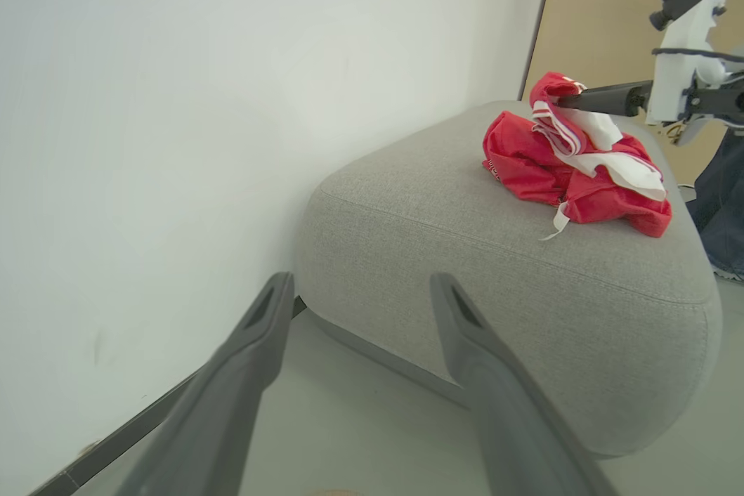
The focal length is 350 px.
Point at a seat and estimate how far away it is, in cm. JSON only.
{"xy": [551, 271], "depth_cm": 36.8}
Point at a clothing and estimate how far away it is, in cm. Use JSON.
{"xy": [530, 166], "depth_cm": 41.6}
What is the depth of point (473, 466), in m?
0.490
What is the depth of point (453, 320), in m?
0.084
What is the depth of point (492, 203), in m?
0.433
